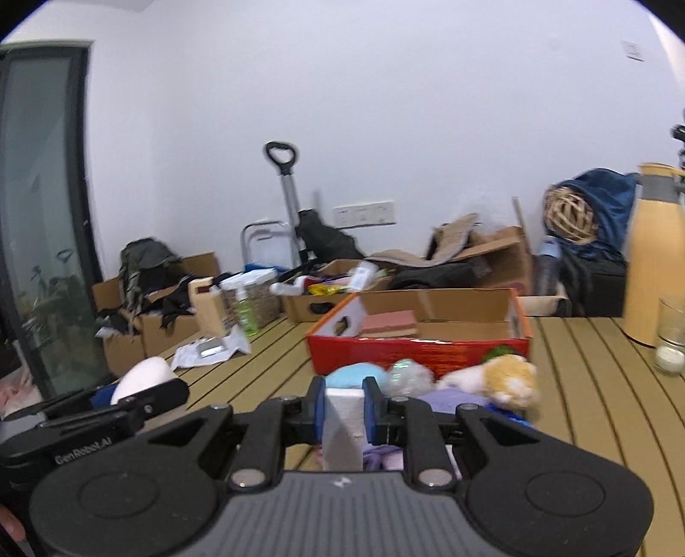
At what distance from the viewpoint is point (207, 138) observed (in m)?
1.355

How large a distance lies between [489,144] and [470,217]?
1.135ft

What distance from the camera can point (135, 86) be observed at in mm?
1356

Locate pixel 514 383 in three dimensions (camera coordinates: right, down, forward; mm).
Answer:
(173, 74, 287)

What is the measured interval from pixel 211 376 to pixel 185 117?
155.3 cm

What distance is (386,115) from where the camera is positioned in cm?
104.4

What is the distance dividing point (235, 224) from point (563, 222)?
1.406m

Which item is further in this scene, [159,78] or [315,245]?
[159,78]

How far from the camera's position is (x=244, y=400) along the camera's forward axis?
460 millimetres

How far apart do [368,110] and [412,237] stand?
0.534m

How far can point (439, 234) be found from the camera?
35.26 inches

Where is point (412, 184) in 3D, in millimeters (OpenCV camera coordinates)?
(254, -469, 1110)

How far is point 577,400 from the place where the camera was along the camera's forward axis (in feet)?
1.033

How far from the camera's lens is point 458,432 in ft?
0.280

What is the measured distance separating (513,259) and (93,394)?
32.71 inches

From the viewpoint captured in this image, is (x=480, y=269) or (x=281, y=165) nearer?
(x=480, y=269)

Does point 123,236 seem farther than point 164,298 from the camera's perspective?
Yes

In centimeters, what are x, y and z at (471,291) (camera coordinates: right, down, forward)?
(24.4, -3.5, 57.7)

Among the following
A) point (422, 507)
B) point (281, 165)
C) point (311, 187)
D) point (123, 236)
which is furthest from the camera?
point (123, 236)

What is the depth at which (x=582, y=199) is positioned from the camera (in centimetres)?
74.0

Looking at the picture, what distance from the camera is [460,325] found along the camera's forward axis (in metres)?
0.593

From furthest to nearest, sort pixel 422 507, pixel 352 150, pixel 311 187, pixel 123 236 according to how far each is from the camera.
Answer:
pixel 123 236 > pixel 311 187 > pixel 352 150 > pixel 422 507

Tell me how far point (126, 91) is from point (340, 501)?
7.762ft
